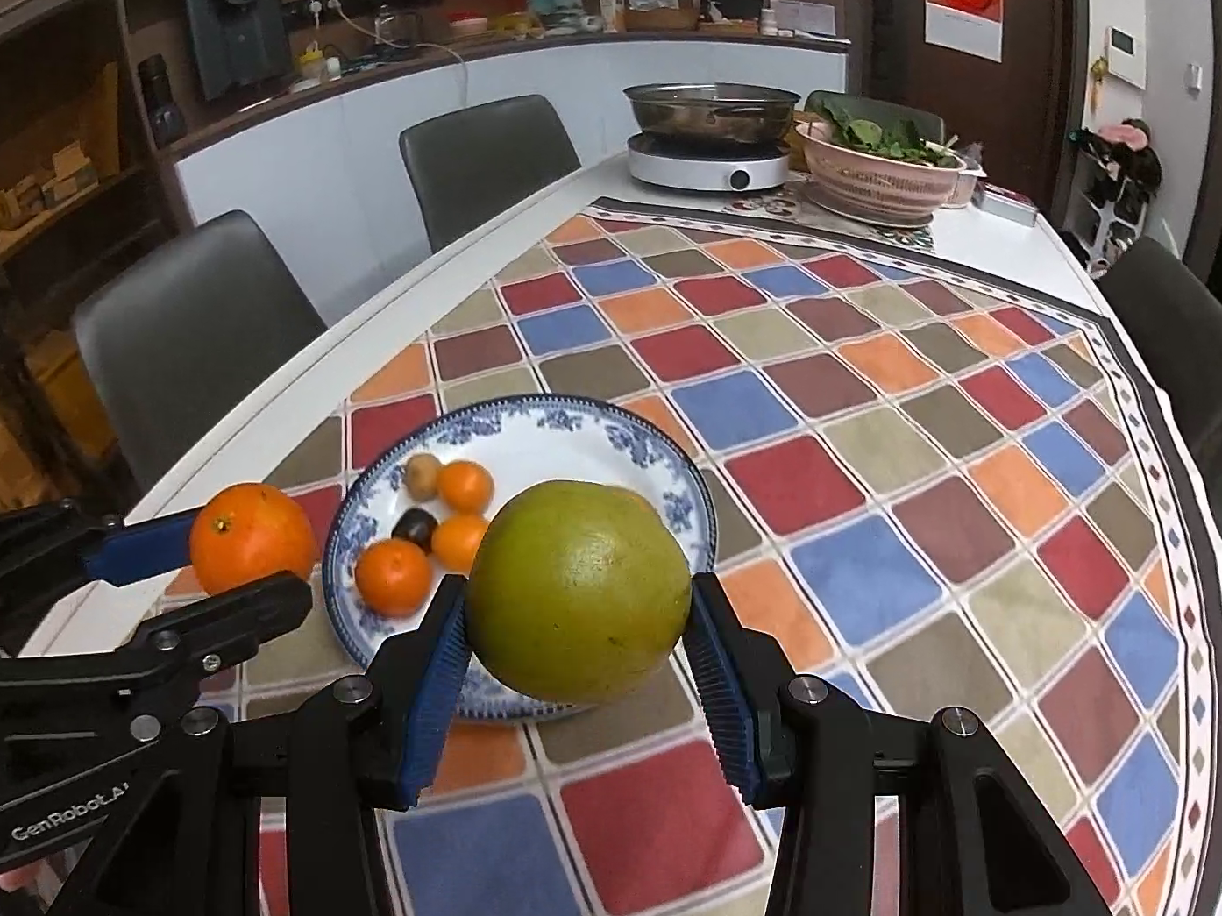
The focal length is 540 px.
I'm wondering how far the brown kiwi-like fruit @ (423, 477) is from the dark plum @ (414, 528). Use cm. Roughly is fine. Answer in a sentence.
The distance of the dark plum from the brown kiwi-like fruit @ (423, 477) is about 4 centimetres.
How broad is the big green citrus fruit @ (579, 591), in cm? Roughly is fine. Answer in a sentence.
From the image, the width of the big green citrus fruit @ (579, 591) is estimated at 4 centimetres.
